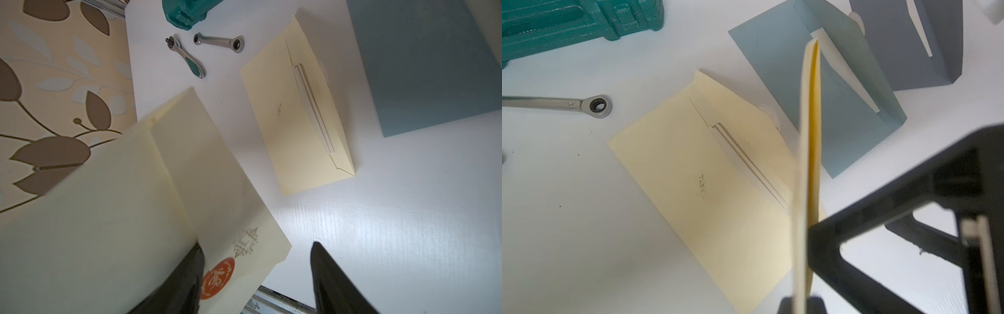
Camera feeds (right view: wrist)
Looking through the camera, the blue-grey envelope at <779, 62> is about 36.5 cm away.
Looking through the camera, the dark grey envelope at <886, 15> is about 38.3 cm away.
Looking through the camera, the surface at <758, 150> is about 33.2 cm away.
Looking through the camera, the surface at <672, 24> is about 38.5 cm away.
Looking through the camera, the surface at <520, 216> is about 32.5 cm away.
